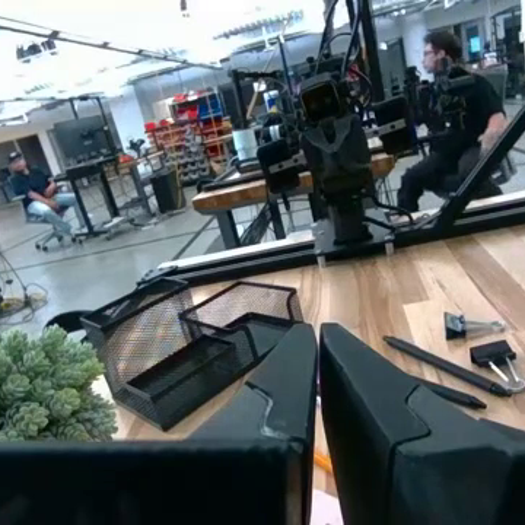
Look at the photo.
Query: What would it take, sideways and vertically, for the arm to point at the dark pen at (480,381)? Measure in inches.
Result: 6.0 inches right, 6.6 inches down
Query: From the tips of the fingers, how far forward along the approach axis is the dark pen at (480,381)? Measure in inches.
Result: 9.4 inches
